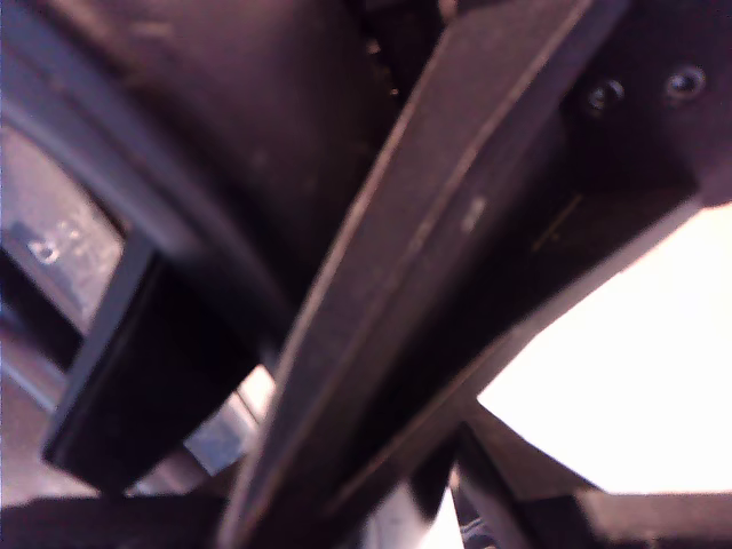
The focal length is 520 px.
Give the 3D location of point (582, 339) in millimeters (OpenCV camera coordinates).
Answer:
(124, 33, 316)

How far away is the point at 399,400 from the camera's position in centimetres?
6.8

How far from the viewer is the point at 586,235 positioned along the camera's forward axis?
7.0 cm

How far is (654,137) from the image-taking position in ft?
0.241

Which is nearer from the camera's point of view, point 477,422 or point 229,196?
point 229,196

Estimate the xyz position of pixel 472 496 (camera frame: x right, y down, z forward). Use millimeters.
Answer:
(18, 41, 100)

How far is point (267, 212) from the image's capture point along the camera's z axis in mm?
64

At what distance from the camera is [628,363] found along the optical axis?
30.3cm

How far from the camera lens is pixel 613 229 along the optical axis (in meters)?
0.071

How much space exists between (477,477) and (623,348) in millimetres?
248

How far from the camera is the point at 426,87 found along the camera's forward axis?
0.056 meters

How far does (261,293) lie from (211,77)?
2.6 cm

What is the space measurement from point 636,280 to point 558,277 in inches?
12.63

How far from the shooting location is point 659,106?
0.071m

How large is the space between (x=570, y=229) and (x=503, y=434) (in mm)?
45

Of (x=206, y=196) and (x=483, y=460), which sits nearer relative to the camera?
(x=206, y=196)

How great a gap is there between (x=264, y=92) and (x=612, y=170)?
0.167 feet

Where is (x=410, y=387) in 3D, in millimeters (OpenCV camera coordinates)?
(4, 14, 68)

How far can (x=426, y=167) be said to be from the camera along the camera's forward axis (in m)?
0.053

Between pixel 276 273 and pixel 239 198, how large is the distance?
10 mm
